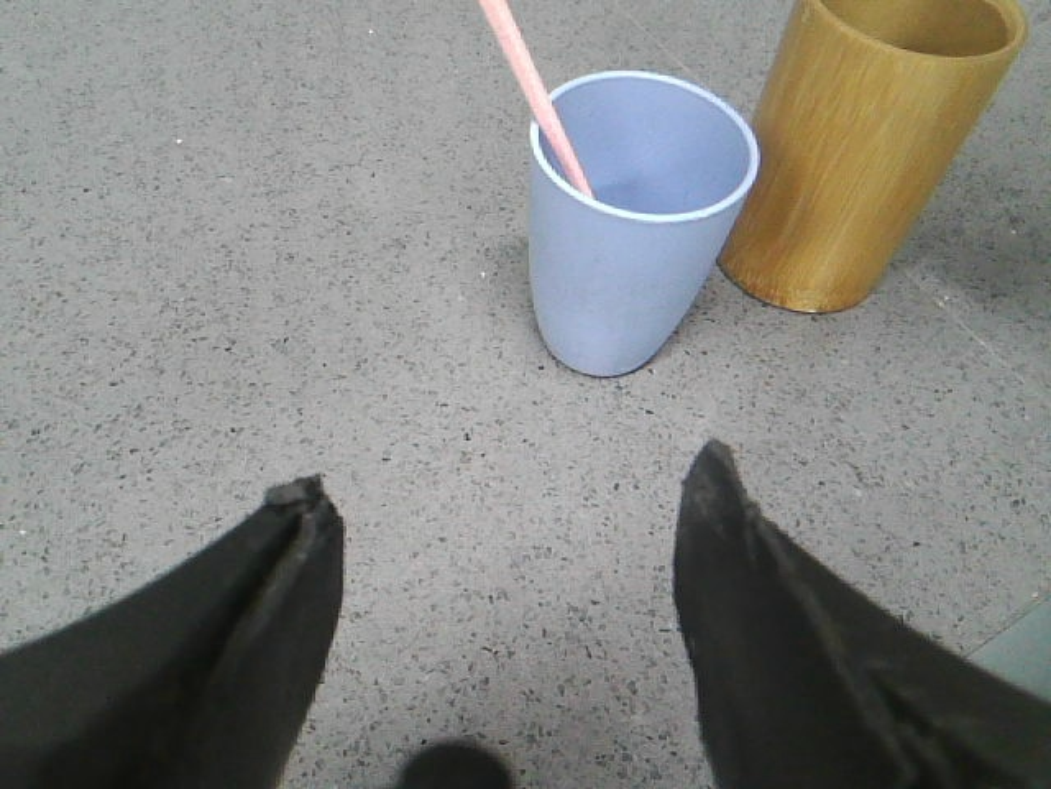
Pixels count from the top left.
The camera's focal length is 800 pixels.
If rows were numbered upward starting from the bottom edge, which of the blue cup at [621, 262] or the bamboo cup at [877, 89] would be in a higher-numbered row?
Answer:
The bamboo cup.
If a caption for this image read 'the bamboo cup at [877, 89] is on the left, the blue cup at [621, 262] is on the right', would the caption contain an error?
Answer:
Yes.
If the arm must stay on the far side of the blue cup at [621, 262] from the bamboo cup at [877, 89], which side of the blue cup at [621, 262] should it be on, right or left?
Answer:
Left.
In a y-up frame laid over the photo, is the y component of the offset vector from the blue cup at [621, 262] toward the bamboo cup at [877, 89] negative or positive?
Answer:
Positive.
